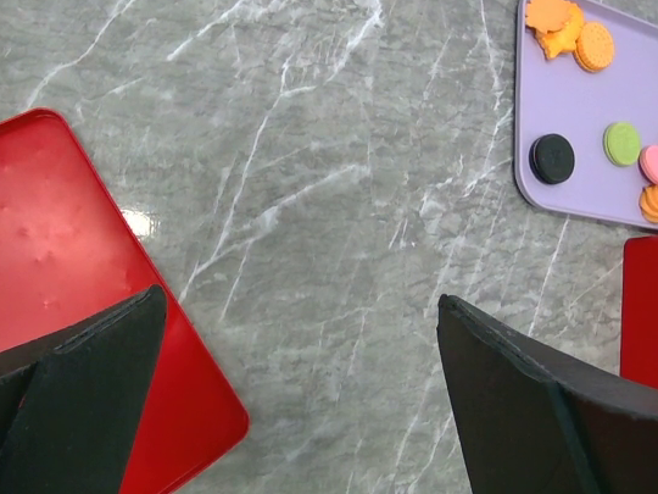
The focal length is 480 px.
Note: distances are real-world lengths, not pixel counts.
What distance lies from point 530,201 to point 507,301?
9.2 cm

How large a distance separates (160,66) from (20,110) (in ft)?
0.30

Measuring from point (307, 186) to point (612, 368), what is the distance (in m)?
0.35

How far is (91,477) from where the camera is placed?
0.10 meters

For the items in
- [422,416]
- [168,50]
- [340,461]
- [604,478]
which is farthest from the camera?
[422,416]

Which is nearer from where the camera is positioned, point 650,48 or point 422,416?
point 422,416

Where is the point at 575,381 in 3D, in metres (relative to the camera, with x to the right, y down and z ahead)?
(0.042, 0.023, 0.082)

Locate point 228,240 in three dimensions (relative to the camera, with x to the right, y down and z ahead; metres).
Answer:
(-0.071, -0.004, 0.333)

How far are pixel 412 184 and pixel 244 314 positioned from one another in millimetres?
172

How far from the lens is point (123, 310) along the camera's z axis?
4.80 inches

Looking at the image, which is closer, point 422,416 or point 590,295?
point 422,416

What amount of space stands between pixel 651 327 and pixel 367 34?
1.208 ft

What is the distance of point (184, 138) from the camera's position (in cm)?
32.8

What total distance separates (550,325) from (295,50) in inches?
12.79

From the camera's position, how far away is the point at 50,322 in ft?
0.94

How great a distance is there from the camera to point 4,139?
0.29m

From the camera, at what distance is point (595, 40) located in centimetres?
46.8

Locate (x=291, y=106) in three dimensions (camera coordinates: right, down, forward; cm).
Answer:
(-2.8, -10.6, 36.0)

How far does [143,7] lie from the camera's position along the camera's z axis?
325 millimetres

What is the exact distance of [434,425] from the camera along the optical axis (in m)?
0.38

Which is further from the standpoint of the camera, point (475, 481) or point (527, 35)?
point (527, 35)

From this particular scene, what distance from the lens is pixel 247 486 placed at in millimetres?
324

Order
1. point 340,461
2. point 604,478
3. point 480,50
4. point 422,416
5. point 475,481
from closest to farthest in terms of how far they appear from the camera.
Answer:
1. point 604,478
2. point 475,481
3. point 340,461
4. point 422,416
5. point 480,50
